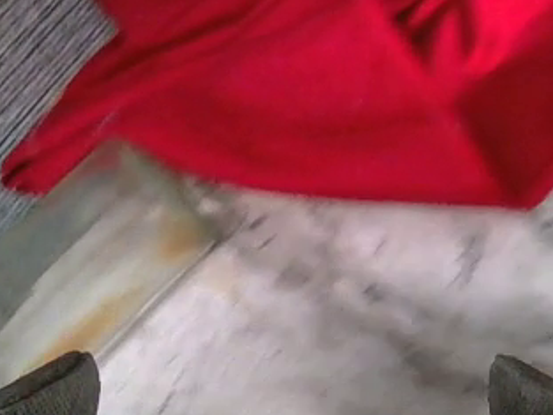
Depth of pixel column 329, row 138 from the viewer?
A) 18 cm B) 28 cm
B
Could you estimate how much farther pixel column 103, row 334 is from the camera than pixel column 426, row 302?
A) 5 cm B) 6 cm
A
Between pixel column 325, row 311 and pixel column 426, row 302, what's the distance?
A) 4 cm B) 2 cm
A
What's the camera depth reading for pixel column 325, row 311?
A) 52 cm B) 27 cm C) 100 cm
B
